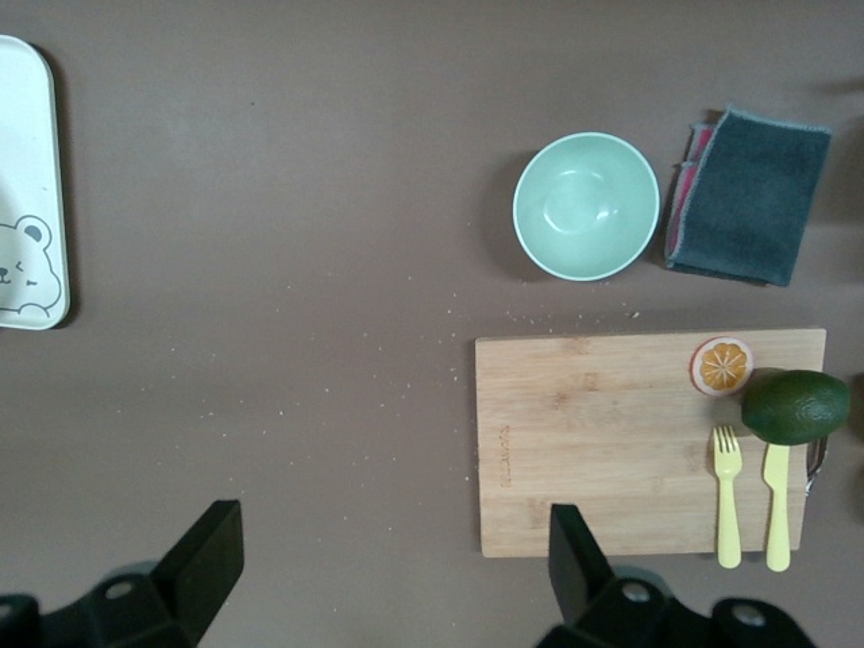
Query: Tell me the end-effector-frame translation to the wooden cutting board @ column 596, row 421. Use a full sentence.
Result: It's 170 mm right, 73 mm down and 336 mm forward in the gripper's frame.
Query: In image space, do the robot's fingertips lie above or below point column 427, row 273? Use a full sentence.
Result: The robot's fingertips appear below point column 427, row 273 in the image.
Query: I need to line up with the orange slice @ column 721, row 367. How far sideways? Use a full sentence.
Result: Laterally, the orange slice @ column 721, row 367 lies away from the gripper tips by 284 mm right.
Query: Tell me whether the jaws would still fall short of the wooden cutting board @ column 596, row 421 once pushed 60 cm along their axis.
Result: No
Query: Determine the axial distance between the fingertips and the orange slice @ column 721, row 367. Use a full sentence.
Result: The along-axis distance from the fingertips to the orange slice @ column 721, row 367 works out to 323 mm.
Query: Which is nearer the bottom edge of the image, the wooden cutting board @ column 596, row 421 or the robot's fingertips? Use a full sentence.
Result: The robot's fingertips are closer to the bottom edge than the wooden cutting board @ column 596, row 421.
